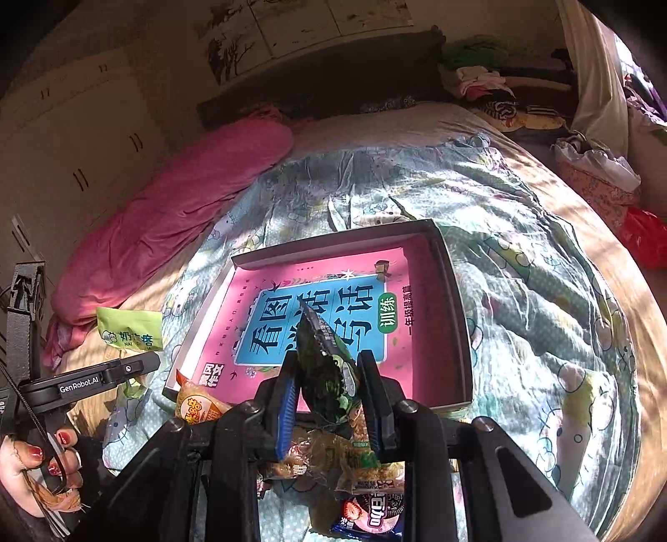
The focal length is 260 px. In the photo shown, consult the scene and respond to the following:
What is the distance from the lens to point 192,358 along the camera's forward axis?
0.912 feet

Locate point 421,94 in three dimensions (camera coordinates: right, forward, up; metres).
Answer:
(0.641, 1.320, 1.389)

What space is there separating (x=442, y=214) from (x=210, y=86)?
2.486 metres

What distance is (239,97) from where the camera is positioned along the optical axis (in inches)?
64.01

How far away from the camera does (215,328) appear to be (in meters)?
0.317

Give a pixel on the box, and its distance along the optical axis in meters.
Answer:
[432,306], 0.236 meters

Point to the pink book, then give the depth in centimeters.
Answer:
(421,333), 22.0 centimeters

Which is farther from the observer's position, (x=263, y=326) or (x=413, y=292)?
(x=263, y=326)

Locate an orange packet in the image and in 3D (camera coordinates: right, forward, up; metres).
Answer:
[195, 407], at (-0.109, 0.171, -0.093)

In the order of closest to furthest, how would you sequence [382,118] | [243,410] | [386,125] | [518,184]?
[243,410]
[518,184]
[386,125]
[382,118]

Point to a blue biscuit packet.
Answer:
(370, 515)

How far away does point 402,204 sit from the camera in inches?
15.54

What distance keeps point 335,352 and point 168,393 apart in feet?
0.814

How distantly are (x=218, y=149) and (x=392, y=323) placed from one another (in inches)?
32.72

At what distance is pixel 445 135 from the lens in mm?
647

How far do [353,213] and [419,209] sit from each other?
0.109m

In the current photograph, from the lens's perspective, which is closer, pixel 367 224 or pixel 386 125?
pixel 367 224

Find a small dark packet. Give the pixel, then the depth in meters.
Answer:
[329,362], 0.099 meters

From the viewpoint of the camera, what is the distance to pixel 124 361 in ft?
0.491

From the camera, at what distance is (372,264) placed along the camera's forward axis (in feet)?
1.006

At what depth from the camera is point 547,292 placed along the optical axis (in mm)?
191

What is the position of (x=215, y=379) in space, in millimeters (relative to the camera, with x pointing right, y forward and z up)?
(-130, 258, -99)
